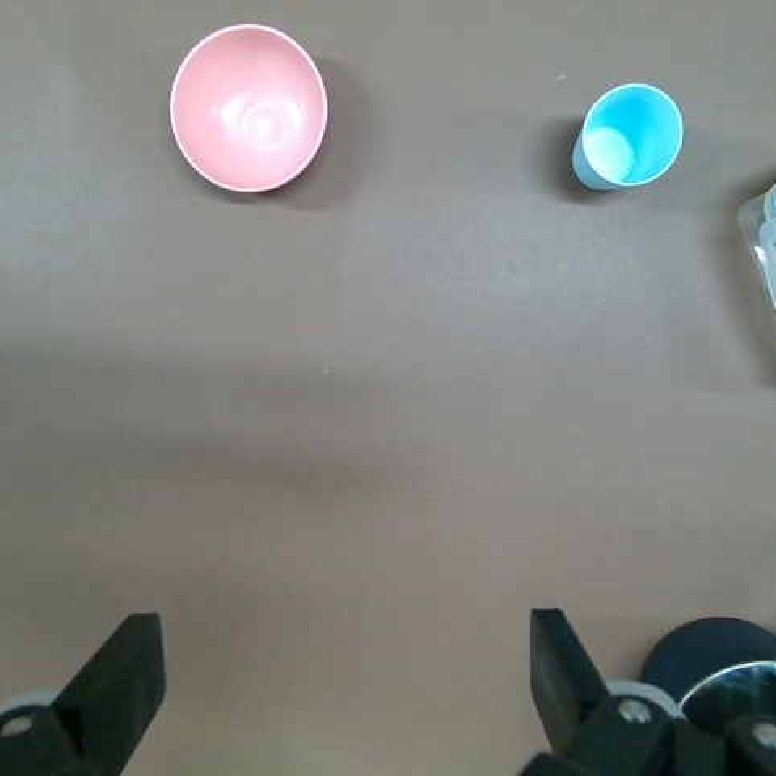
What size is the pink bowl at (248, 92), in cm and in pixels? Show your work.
Actual span ≈ 13.5 cm
Opposite edges: (191, 50), (307, 166)
Apparent span = √((307 − 191)² + (166 − 50)²) = 164 px
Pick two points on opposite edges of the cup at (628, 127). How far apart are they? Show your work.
Actual span ≈ 8.4 cm
Opposite edges: (628, 84), (628, 186)
Apparent span = 186 − 84 = 102 px
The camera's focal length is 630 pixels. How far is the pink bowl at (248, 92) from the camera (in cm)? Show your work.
Distance = focal length × actual span / apparent span = 630 × 13.5 / 164 = 51.9 cm
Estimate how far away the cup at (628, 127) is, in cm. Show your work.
Distance = focal length × actual span / apparent span = 630 × 8.4 / 102 = 51.9 cm
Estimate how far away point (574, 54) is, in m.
0.55
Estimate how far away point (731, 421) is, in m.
0.59
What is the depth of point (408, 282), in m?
0.59
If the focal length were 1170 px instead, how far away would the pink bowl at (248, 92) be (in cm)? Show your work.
Distance = focal length × actual span / apparent span = 1170 × 13.5 / 164 = 96.3 cm
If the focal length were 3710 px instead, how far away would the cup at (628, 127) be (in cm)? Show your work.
Distance = focal length × actual span / apparent span = 3710 × 8.4 / 102 = 305.5 cm
